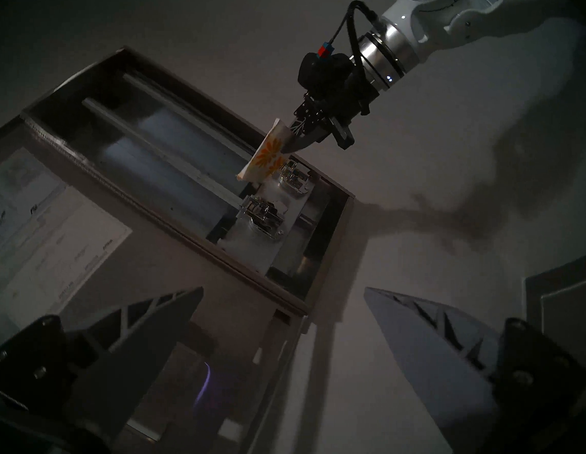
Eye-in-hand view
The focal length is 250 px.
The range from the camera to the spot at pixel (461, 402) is 5.6cm.
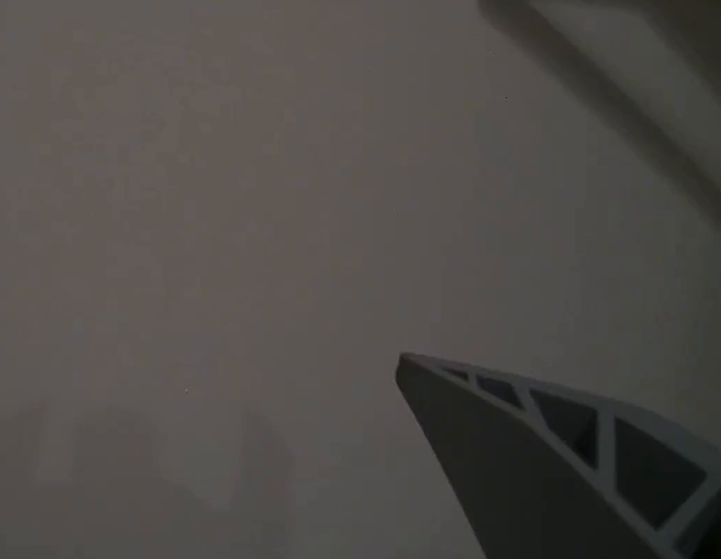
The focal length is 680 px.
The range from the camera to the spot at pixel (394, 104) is 26.6cm.
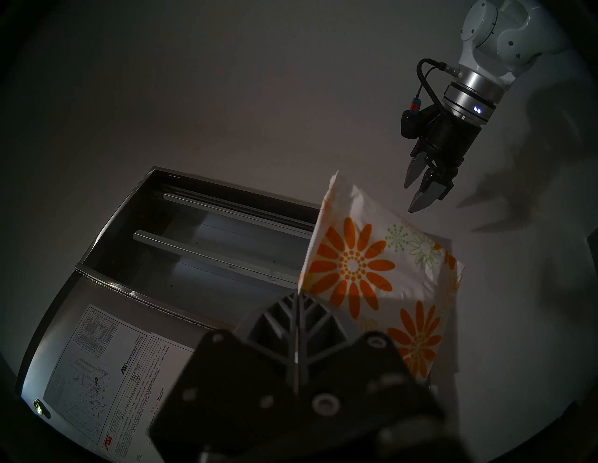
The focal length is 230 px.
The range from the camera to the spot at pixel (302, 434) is 4.4cm.
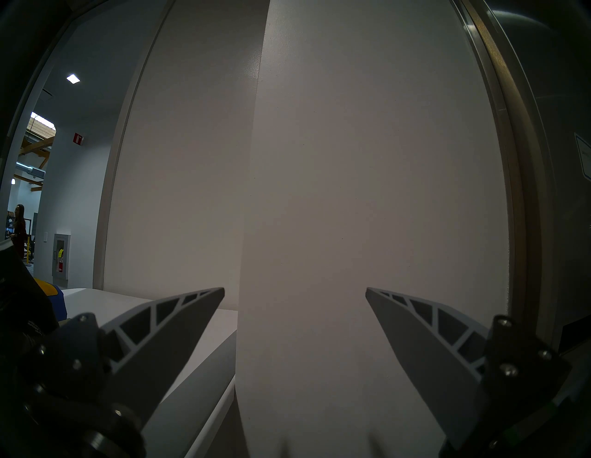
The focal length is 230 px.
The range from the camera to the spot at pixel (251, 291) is 21.2cm.
